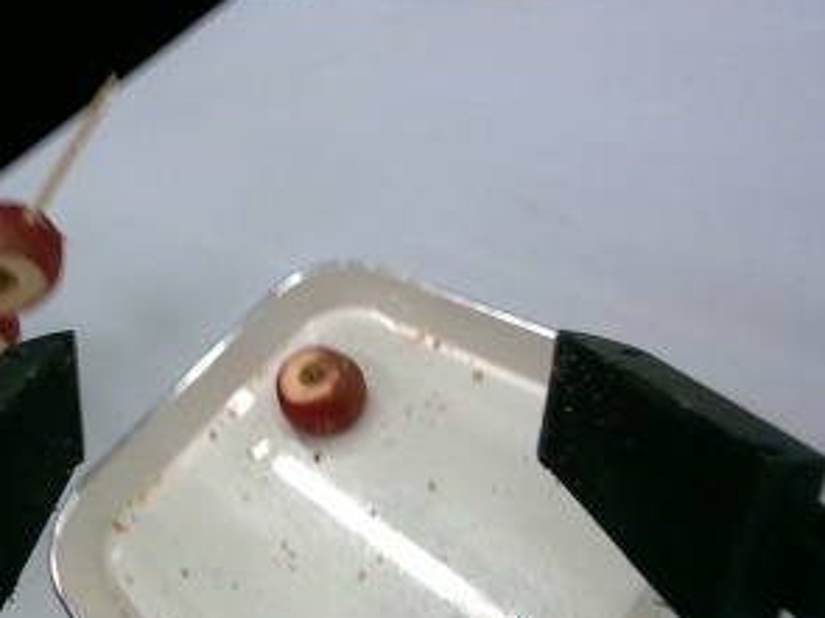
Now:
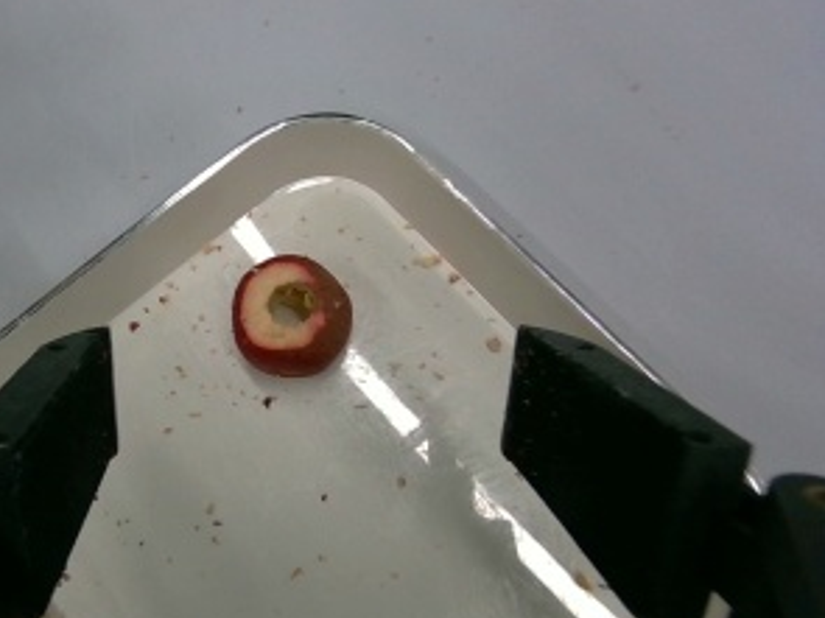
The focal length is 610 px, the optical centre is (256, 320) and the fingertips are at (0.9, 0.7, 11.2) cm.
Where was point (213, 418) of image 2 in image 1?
[278, 480]
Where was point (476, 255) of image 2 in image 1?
[449, 323]
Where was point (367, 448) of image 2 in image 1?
[400, 470]
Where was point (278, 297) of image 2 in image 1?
[305, 371]
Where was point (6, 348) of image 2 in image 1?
[113, 472]
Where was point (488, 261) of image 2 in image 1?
[453, 319]
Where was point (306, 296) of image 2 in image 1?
[324, 364]
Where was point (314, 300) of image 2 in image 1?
[329, 365]
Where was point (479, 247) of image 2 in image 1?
[450, 317]
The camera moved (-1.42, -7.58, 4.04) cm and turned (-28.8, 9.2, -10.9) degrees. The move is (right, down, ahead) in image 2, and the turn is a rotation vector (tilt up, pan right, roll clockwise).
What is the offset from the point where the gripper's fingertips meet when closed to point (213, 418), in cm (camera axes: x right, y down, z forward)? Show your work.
Match in image 1: (278, 480)
Lens distortion: small
Corrected for the turn = (278, 480) rotated by (28.8, -9.2, 10.9) degrees = (177, 160)
Shift in y = 160 - 418 = -258 px
Pixels from centre = 160 - 320 = -160 px
Depth = (focal length * move down - pixels from centre * move ahead) / shift = (610 * (-7.58) - (-160) * 4.04) / (-258) = (-4623.8 - (-646.4)) / (-258) = -3977.4 / (-258) = 15.4 cm
Right of the camera = (x - centre x) * depth / focal length = (213 - 256) * 15.4 / 610 = -1.1 cm
Down from the camera = (y - centre y) * depth / focal length = (418 - 320) * 15.4 / 610 = 2.5 cm
Offset = (right, down, depth) - fingertips = (-1.1, 2.5, 15.4) - (0.9, 0.7, 11.2) = (-2.0, 1.8, 4.2) cm
Between the fingers? no
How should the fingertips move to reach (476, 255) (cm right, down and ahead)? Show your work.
Match in image 1: (449, 323)
Lens distortion: small
Corrected for the turn = (449, 323) rotated by (28.8, -9.2, 10.9) degrees = (387, 29)
Shift in y = 29 - 255 = -226 px
Pixels from centre = 29 - 320 = -291 px
Depth = (focal length * move down - pixels from centre * move ahead) / shift = (610 * (-7.58) - (-291) * 4.04) / (-226) = (-4623.8 - (-1175.64)) / (-226) = -3448.16 / (-226) = 15.3 cm
Right of the camera = (x - centre x) * depth / focal length = (476 - 256) * 15.3 / 610 = 5.5 cm
Down from the camera = (y - centre y) * depth / focal length = (255 - 320) * 15.3 / 610 = -1.6 cm
Offset = (right, down, depth) - fingertips = (5.5, -1.6, 15.3) - (0.9, 0.7, 11.2) = (4.6, -2.3, 4.1) cm
Between the fingers? no
